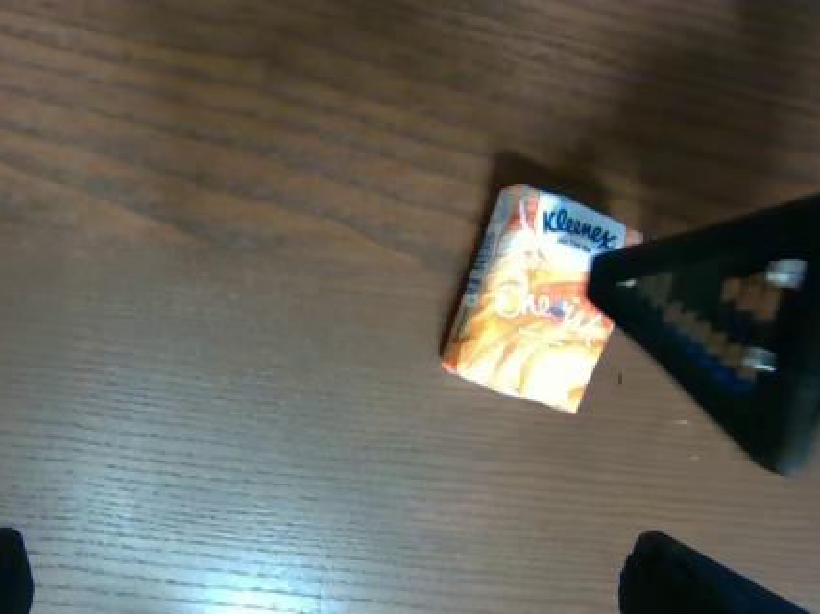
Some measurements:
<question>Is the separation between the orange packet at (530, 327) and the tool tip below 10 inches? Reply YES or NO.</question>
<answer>YES</answer>
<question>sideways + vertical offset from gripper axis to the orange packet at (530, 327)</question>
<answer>right: 3.0 inches, then down: 0.9 inches</answer>
